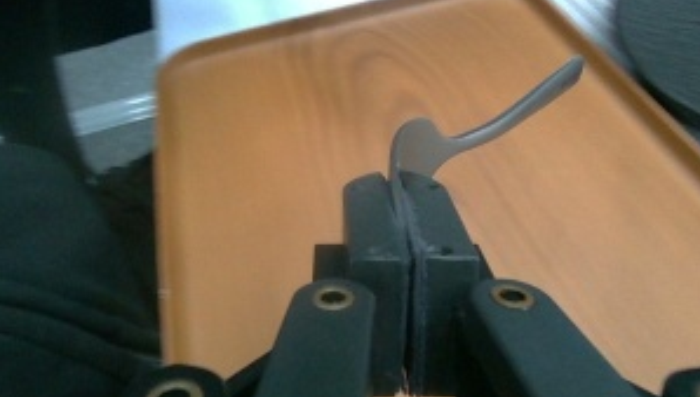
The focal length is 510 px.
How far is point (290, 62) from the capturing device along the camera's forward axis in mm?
338

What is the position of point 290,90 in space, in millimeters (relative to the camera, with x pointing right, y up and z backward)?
(-38, 68, -321)

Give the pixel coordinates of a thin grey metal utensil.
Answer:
(506, 118)

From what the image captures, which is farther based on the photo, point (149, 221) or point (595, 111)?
point (149, 221)

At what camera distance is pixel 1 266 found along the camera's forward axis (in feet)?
0.705

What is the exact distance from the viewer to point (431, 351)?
8.2cm

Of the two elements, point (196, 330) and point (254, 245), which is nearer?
point (196, 330)

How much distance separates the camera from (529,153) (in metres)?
0.271

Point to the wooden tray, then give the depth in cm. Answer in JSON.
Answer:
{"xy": [259, 142], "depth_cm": 29.5}

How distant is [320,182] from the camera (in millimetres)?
272

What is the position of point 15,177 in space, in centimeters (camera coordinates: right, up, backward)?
(-18.7, 1.2, -28.2)

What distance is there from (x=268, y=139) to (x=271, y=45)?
3.63 inches

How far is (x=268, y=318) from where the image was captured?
0.745ft

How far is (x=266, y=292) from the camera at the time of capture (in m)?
0.235

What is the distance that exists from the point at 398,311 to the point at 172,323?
0.169 meters

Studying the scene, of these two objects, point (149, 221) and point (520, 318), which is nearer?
point (520, 318)

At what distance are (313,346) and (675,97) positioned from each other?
0.931 ft

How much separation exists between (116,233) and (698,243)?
0.307 metres

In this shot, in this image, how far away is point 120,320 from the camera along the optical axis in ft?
0.775
